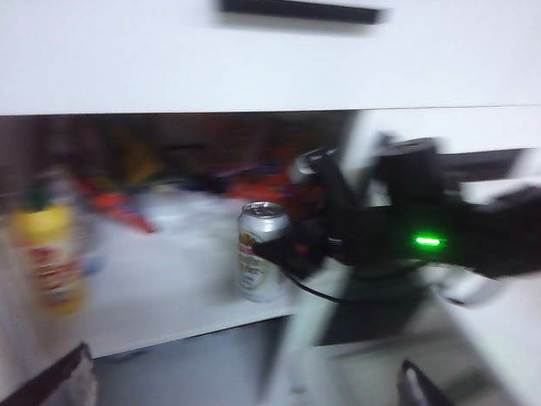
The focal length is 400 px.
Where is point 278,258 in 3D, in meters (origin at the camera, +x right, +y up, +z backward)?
(0.009, -0.060, -0.425)

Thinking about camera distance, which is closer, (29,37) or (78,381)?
(78,381)

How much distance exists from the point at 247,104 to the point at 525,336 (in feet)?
1.144

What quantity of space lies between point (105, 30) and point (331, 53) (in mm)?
199

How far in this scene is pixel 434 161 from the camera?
0.341 meters

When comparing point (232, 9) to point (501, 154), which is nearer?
point (232, 9)

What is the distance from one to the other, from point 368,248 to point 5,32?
0.354 m

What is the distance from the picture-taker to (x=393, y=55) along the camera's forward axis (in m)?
0.401

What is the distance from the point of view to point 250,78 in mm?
378

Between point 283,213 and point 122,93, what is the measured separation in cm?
21.5

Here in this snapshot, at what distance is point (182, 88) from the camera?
366mm

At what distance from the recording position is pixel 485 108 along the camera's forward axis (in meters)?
0.481

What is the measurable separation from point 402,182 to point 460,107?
0.189 metres

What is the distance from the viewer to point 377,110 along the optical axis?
442mm

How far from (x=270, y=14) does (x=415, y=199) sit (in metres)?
0.201

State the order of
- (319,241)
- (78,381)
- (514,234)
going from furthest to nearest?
1. (319,241)
2. (514,234)
3. (78,381)

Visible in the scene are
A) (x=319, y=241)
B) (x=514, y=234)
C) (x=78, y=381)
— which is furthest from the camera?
(x=319, y=241)

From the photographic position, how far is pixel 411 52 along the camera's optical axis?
40.3 cm

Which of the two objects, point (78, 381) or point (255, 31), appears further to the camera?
point (255, 31)

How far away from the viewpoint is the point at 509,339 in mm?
368

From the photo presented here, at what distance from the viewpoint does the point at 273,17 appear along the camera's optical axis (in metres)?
0.345

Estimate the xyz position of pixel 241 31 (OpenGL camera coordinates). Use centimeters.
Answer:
(-2.5, 14.9, -34.6)

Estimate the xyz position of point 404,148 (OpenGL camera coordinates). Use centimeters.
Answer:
(12.4, 5.0, -36.4)
